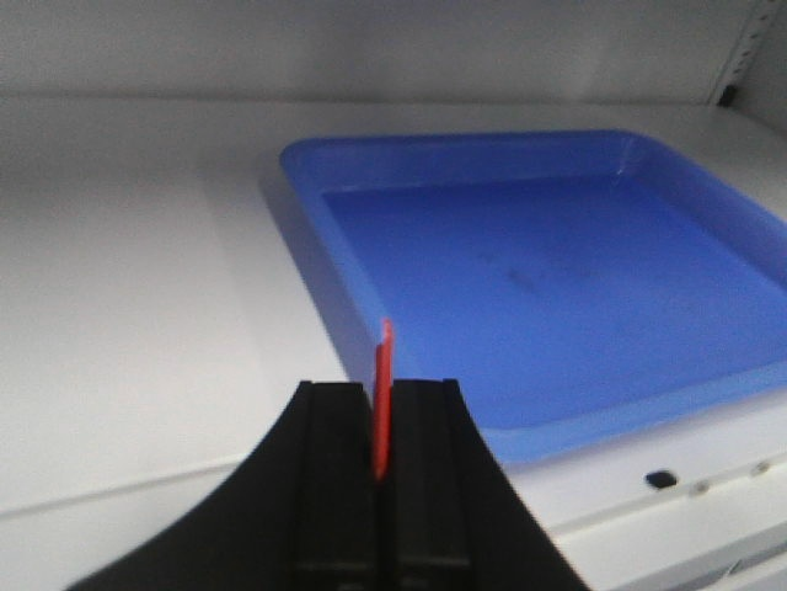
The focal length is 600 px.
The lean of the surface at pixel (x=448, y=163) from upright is 21°.
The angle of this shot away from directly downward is 52°.
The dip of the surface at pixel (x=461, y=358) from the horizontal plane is 0°.
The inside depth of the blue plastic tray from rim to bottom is 1 in.
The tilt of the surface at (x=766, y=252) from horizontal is 74°.
